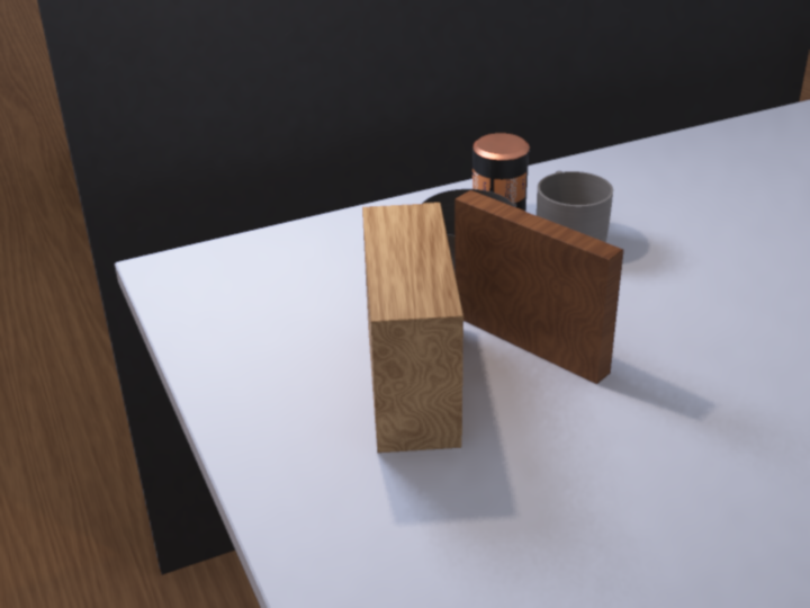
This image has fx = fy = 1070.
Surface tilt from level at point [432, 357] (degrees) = 90
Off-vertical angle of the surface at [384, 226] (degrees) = 90
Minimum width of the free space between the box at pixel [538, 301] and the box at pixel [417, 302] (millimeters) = 19
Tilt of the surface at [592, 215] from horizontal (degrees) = 89
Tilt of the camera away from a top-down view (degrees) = 56
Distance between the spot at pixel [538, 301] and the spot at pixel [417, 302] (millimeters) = 189
